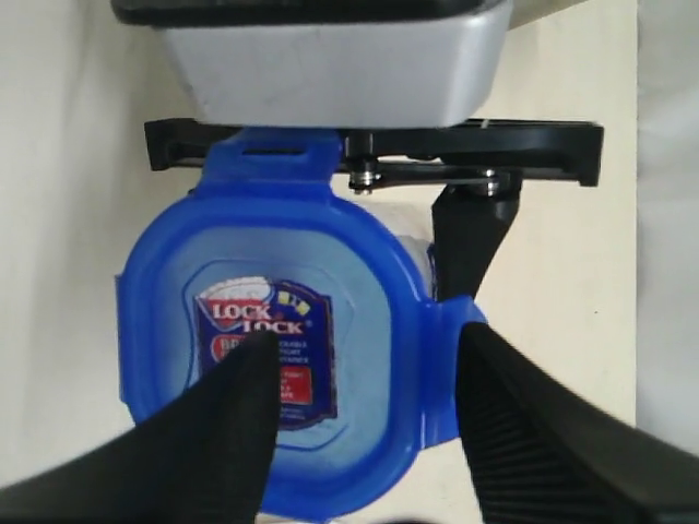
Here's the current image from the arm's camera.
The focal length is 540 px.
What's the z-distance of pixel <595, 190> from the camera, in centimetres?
48.4 cm

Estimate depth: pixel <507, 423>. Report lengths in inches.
3.3 in

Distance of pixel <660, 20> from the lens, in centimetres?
52.9 cm

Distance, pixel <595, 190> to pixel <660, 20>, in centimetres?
19.5 cm

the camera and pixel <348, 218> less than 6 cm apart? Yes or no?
No

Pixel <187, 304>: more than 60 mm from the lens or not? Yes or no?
Yes

